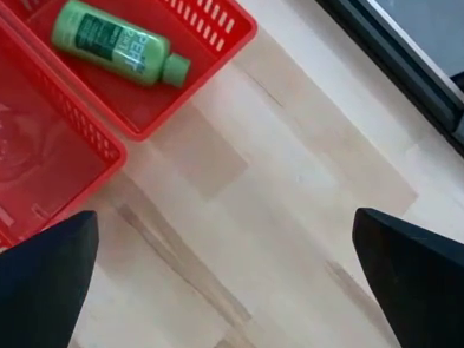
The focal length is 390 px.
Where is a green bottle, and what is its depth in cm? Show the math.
Location: (97, 37)
Edges: (57, 20), (186, 75)
Span in pixels = sqrt((186 - 57)^2 + (75 - 20)^2) = 140 px
True span ≈ 9.7 cm
Distance from the camera = focal length * true span / span in pixels = 390 * 9.7 / 140 = 27.0 cm
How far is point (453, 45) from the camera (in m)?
1.27
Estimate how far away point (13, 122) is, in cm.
27.7
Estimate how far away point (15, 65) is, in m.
0.28
